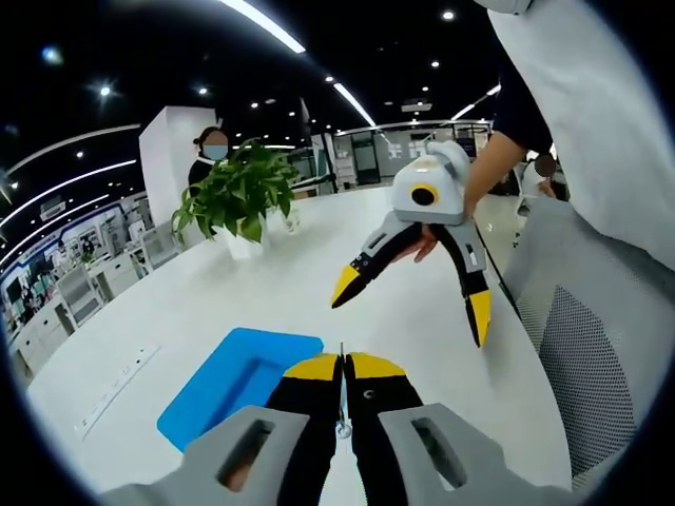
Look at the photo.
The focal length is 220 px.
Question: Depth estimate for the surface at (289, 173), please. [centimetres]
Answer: 58.8 cm

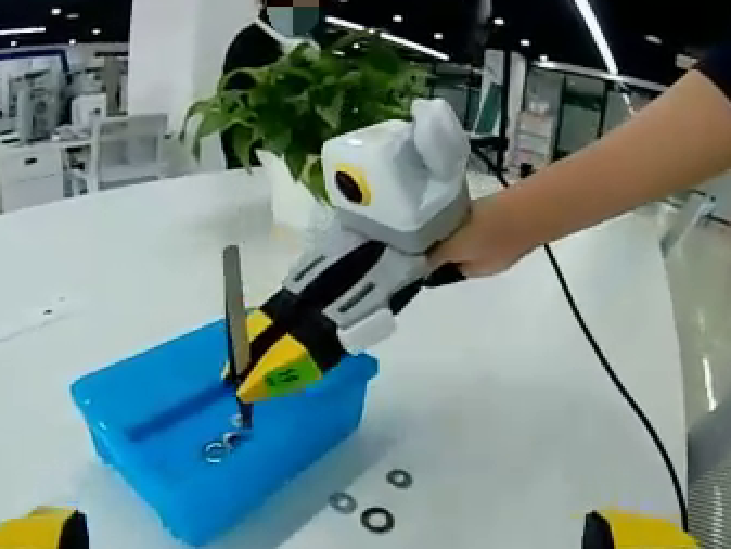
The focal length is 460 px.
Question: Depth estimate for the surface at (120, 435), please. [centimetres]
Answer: 20.0 cm

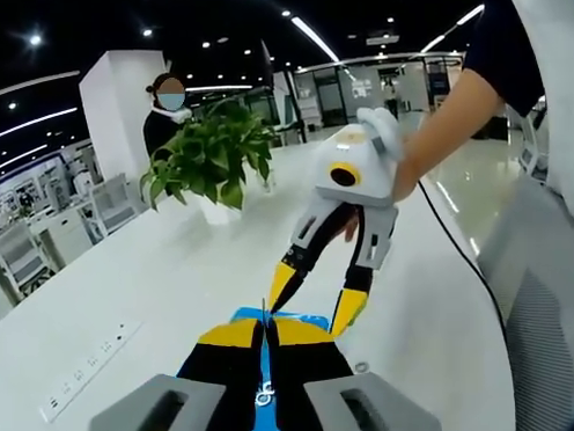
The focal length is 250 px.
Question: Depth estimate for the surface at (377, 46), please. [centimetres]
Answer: 451.6 cm

